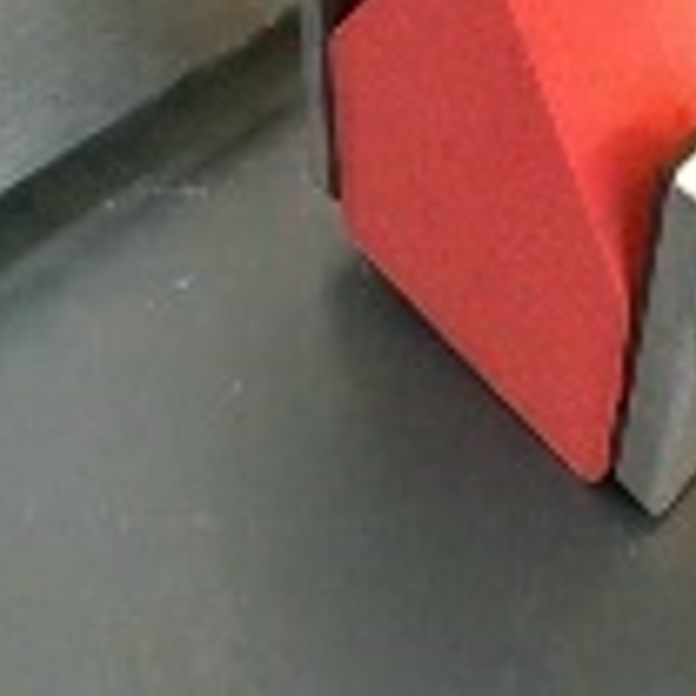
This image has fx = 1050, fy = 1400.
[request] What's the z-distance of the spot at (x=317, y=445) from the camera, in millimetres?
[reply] 147
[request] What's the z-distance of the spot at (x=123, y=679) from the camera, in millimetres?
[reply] 130
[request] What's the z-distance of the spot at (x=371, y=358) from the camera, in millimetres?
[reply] 156
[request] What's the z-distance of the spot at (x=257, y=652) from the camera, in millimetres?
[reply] 129
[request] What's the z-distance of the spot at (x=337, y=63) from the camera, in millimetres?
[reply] 147
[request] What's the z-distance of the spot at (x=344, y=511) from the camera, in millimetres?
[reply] 140
